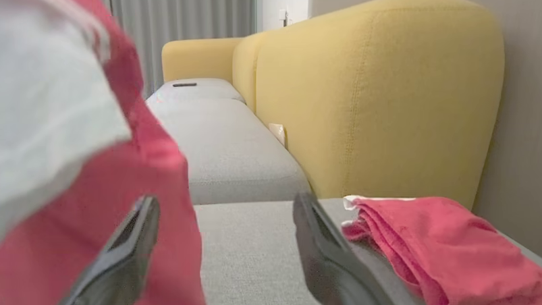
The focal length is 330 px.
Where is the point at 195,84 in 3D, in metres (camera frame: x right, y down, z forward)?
(-0.494, -0.447, 2.163)

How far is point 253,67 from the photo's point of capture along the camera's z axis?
173.4 centimetres

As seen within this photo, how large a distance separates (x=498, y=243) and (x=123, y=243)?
0.384 meters

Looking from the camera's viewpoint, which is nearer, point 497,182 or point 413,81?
point 413,81

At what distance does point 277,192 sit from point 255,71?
1.137 metres

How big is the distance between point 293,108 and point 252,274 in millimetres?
694

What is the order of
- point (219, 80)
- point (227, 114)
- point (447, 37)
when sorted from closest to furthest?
point (447, 37) → point (227, 114) → point (219, 80)

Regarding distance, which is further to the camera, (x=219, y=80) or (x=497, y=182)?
(x=219, y=80)

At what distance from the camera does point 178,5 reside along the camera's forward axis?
11.550 ft

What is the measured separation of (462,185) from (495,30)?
0.287 m

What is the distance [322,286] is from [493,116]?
724 millimetres

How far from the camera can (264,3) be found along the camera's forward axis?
306.4cm

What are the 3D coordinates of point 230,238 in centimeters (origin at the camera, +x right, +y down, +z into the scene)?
(-4.7, 10.0, 37.9)

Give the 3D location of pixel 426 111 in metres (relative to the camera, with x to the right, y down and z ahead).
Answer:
(0.274, -0.071, 0.644)

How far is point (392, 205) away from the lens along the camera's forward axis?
0.354m

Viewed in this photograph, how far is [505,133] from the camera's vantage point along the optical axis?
695 mm

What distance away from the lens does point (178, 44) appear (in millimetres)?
2858

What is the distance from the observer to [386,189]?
0.678 metres

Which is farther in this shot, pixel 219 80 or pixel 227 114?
pixel 219 80

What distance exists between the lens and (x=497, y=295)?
0.273m

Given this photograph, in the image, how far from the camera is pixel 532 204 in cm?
64.0

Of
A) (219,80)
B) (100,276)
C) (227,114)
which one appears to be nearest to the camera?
(100,276)

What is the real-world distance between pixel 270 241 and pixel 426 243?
0.509ft
